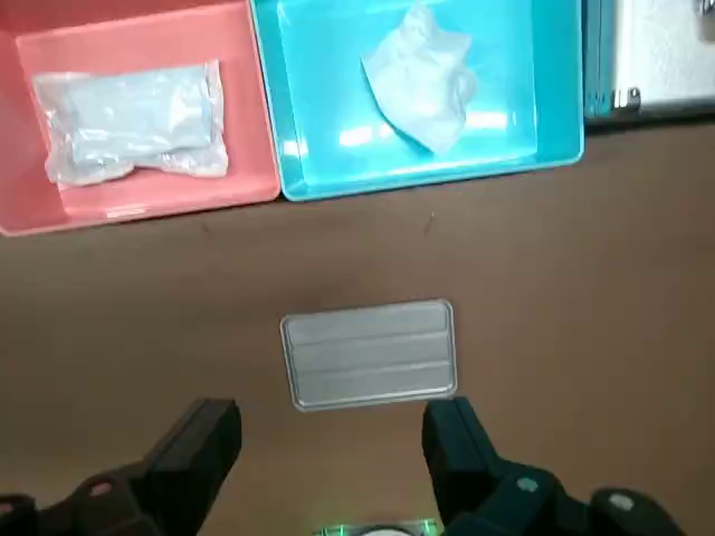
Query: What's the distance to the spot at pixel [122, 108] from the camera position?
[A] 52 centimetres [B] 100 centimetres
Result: A
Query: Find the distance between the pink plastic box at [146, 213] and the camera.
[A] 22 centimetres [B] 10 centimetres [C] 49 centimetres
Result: C
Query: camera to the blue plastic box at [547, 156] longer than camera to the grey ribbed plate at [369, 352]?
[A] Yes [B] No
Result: B
